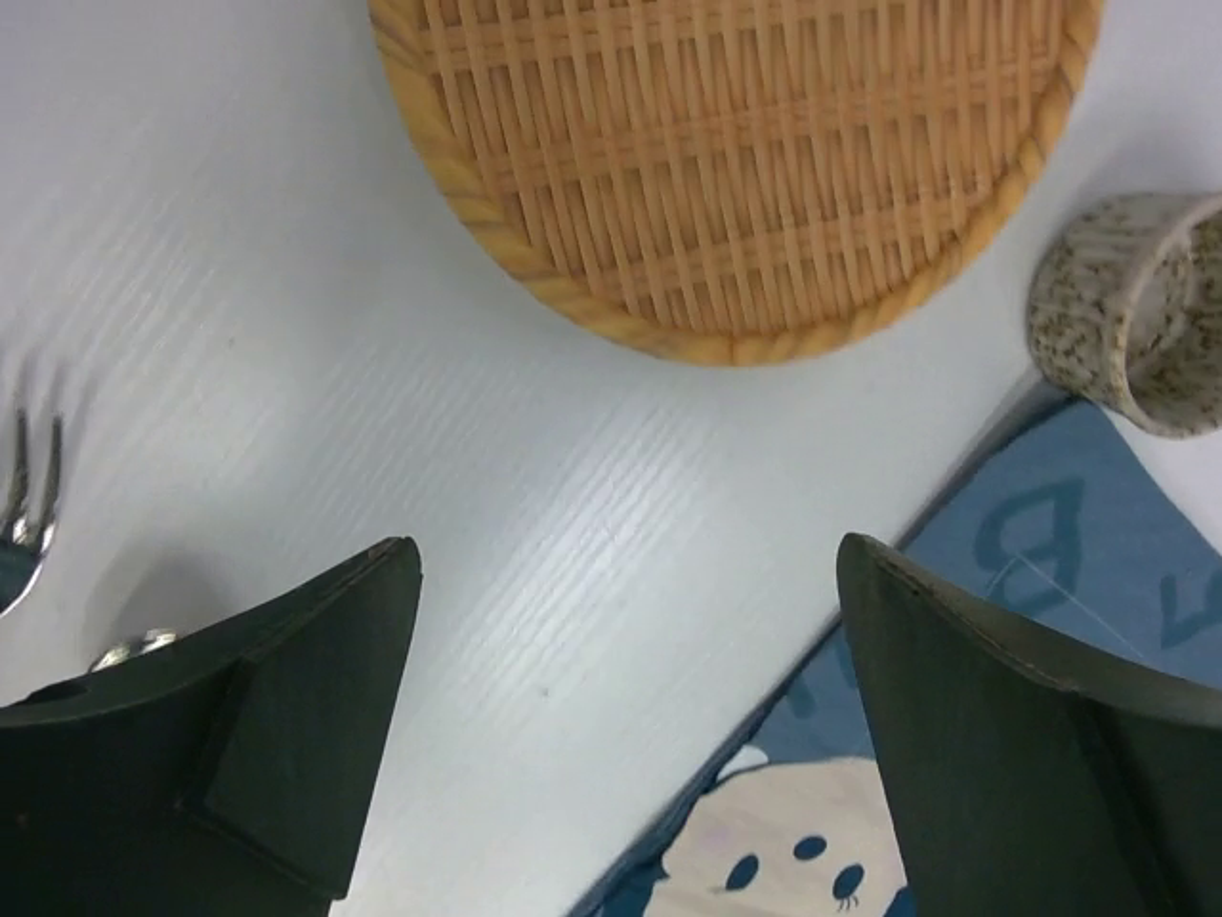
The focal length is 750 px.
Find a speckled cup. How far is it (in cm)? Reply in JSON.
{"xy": [1127, 306], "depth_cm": 20.2}
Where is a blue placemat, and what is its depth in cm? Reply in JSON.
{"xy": [1070, 574], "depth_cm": 28.3}
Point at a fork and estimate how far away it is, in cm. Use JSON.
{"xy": [20, 547], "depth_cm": 18.6}
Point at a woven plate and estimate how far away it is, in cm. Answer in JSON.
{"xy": [745, 153], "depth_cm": 18.6}
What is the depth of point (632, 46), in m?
0.170
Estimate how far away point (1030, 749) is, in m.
0.077
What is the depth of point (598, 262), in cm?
17.9
